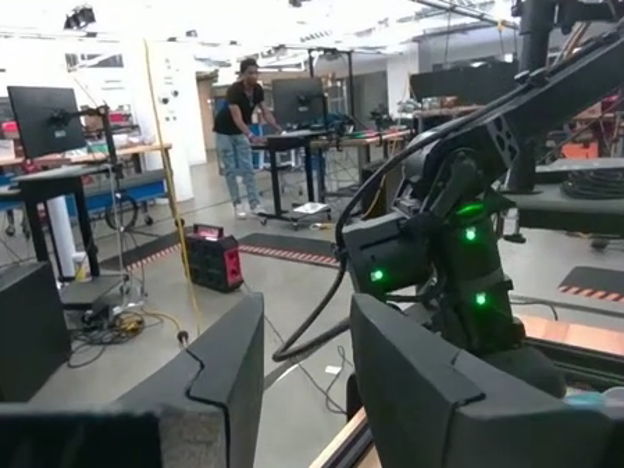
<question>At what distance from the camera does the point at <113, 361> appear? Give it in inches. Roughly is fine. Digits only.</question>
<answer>91</answer>
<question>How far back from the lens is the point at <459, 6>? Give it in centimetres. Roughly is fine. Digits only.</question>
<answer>505</answer>
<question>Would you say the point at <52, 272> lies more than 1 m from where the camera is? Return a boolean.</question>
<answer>True</answer>
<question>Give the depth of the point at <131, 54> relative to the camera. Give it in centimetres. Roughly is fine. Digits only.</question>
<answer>505</answer>
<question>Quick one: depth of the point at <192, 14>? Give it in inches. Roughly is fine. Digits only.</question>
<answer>209</answer>
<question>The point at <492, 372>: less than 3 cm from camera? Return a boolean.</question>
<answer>False</answer>
